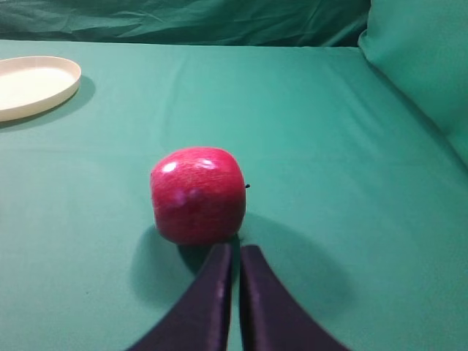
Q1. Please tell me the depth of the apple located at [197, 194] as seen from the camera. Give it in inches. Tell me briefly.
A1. Relative to the camera, the apple located at [197, 194] sits at a depth of 9.5 in.

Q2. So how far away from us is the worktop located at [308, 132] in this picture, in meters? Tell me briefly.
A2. The camera is separated from the worktop located at [308, 132] by 0.430 m.

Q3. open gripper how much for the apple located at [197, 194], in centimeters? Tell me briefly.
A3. The apple located at [197, 194] measures 6.7 cm across.

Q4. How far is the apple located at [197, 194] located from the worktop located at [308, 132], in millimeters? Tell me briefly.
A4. Going straight from the apple located at [197, 194] to the worktop located at [308, 132] covers 228 mm.

